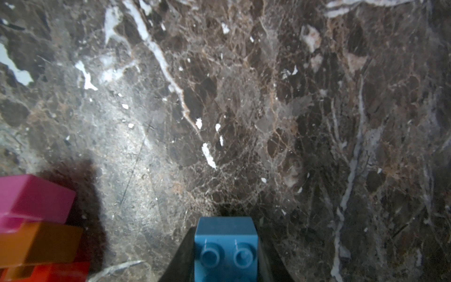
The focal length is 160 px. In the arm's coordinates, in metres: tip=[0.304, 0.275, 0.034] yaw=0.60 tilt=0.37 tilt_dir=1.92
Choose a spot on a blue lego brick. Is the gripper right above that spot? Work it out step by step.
Blue lego brick: at (226, 237)
Where the gripper would land: (224, 235)
Gap right in the picture ≈ -0.001 m
Gap up in the picture ≈ 0.009 m
Picture right, in the arm's axes = (cos(yaw), sin(yaw)) = (cos(0.60), sin(0.60)) = (0.825, 0.565)
Picture up, in the arm's axes = (-sin(yaw), cos(yaw)) = (-0.565, 0.825)
Move = gap right × picture right + gap up × picture up = -0.001 × (0.825, 0.565) + 0.009 × (-0.565, 0.825) = (-0.006, 0.007) m
New position = tip + move = (0.304, 0.275) + (-0.006, 0.007) = (0.298, 0.282) m
Distance to move = √((-0.006)² + 0.007²) = 0.009 m
Lined up (within 0.02 m)? 0.009 < 0.02, so yes
